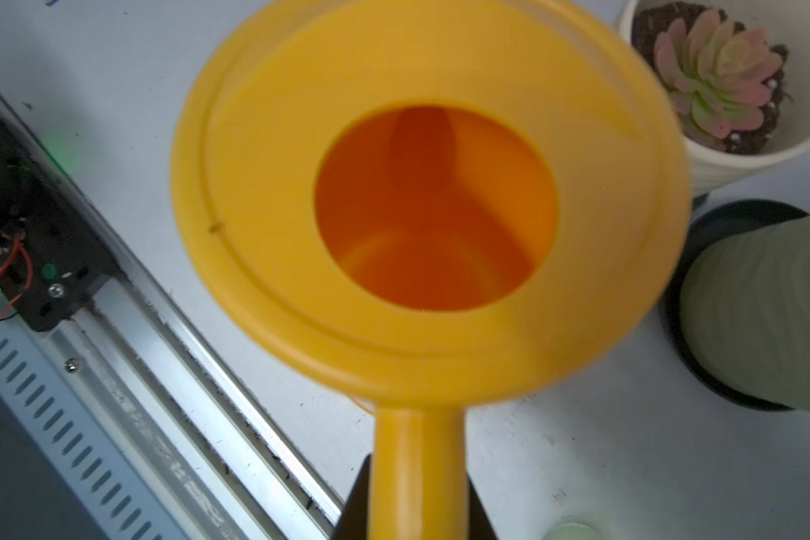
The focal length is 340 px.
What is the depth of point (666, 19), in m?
0.177
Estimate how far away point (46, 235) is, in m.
0.247
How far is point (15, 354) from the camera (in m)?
0.251
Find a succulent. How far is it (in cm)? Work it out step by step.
Location: (714, 64)
Endpoints: (698, 17), (748, 130)
Apparent span = √((748 − 698)² + (130 − 17)²) = 124 px
Physical span ≈ 5.6 cm
Distance from the camera = focal length × physical span / apparent span = 340 × 5.6 / 124 = 15.4 cm
